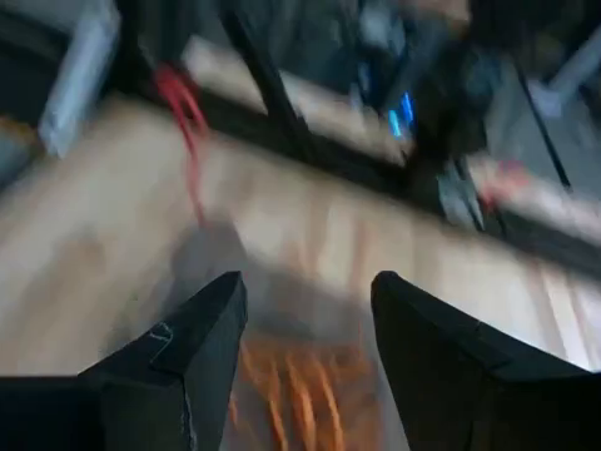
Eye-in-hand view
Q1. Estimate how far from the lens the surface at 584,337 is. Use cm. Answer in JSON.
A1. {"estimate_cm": 44.2}

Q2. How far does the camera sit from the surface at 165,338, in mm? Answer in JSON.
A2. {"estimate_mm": 67}

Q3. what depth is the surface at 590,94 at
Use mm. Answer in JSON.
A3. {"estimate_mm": 3883}

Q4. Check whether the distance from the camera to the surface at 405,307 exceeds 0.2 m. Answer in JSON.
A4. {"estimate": false}

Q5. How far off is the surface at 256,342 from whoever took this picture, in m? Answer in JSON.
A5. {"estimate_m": 0.308}

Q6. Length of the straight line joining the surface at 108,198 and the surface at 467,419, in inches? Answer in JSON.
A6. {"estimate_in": 13.9}

